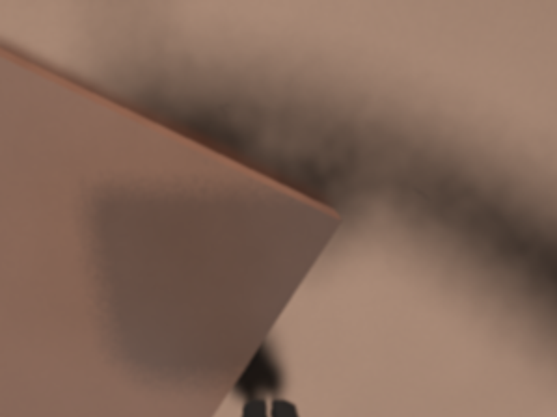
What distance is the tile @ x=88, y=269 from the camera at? Roughly 9.5 cm.
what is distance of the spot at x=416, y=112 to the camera Roughly 10.1 cm.
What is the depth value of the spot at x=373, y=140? Roughly 10.1 cm.
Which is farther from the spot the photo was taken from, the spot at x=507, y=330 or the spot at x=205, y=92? The spot at x=507, y=330.
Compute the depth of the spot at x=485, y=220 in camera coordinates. Roughly 11.2 cm.
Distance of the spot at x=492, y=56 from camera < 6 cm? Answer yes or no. No.
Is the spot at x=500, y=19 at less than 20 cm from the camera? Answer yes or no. Yes.
